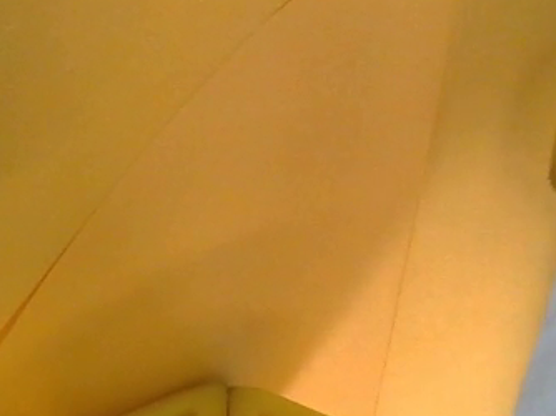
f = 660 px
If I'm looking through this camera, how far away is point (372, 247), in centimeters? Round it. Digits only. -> 10
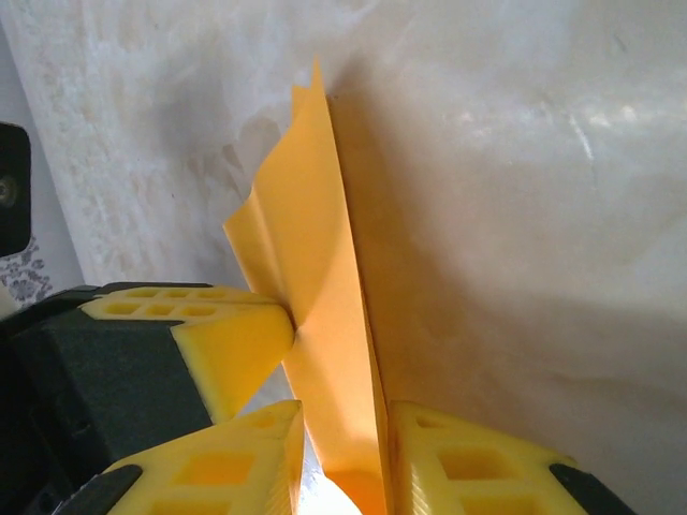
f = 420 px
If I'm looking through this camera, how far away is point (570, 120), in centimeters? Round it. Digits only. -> 6
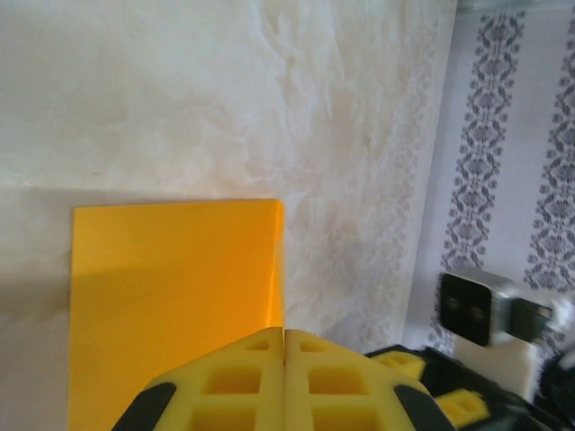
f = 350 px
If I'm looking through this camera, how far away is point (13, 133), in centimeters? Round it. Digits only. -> 7
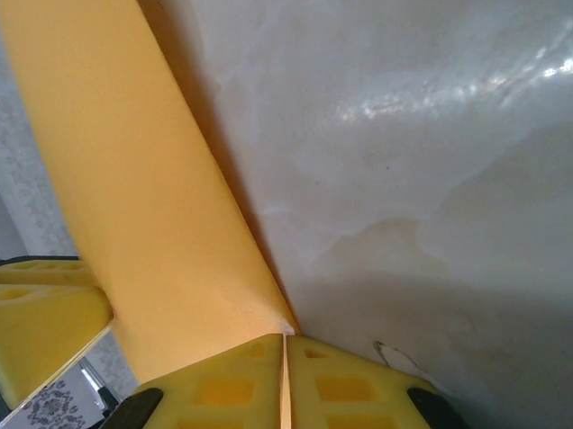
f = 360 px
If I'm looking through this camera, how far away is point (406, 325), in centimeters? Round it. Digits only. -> 6
